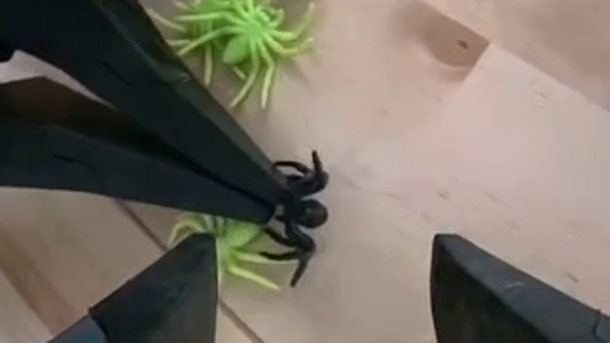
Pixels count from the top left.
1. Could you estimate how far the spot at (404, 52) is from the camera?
13.8 centimeters.
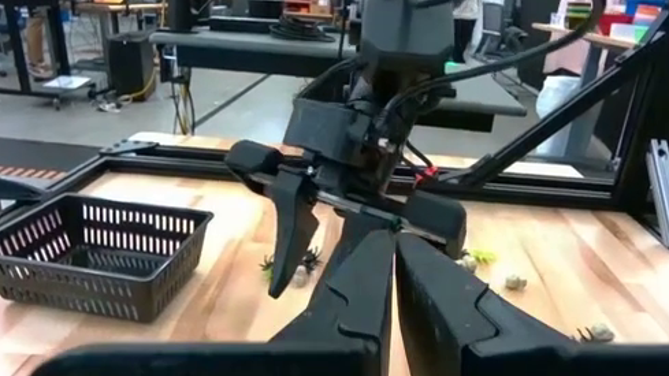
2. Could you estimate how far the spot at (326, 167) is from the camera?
31.3 centimeters.
